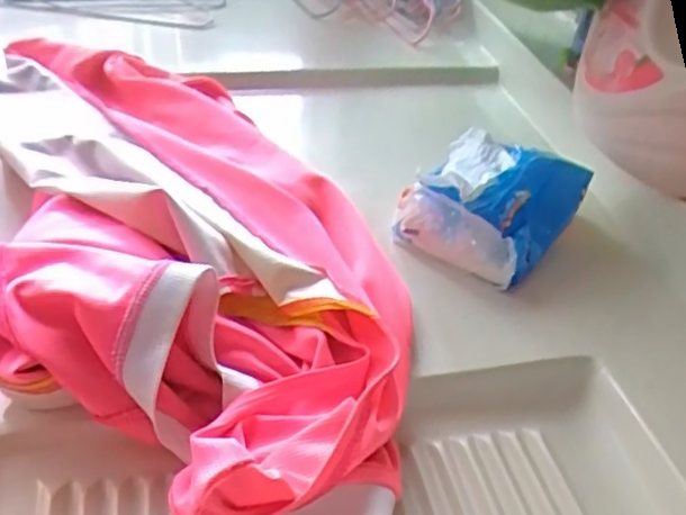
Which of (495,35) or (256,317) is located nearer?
(256,317)

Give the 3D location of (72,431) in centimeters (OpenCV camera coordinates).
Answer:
(-14.3, 9.2, 35.7)

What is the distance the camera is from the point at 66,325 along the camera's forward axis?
0.349 metres

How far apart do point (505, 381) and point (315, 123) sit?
377mm

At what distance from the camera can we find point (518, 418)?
1.361ft

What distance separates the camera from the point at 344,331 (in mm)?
395

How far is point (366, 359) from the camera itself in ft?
1.229

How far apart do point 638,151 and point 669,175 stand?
2.9 centimetres

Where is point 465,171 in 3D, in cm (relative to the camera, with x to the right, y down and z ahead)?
(9.2, -6.5, 51.1)

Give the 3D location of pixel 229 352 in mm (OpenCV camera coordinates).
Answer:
(-65, 54, 388)

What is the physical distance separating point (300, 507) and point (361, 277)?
16.8cm

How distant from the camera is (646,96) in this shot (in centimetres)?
48.3

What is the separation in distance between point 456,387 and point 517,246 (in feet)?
0.369

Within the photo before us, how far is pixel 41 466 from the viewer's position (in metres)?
0.349

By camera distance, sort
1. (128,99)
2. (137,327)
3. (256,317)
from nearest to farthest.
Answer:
1. (137,327)
2. (256,317)
3. (128,99)

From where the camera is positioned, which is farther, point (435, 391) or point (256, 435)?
point (435, 391)

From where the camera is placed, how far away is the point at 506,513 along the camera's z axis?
368mm

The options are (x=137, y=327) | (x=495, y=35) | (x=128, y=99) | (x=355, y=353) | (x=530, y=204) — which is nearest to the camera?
(x=137, y=327)

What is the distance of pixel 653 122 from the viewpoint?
48.7 centimetres

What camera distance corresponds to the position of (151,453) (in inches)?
13.99

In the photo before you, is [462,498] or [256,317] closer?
[462,498]

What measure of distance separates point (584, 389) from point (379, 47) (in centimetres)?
48.2

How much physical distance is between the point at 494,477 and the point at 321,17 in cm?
59.1
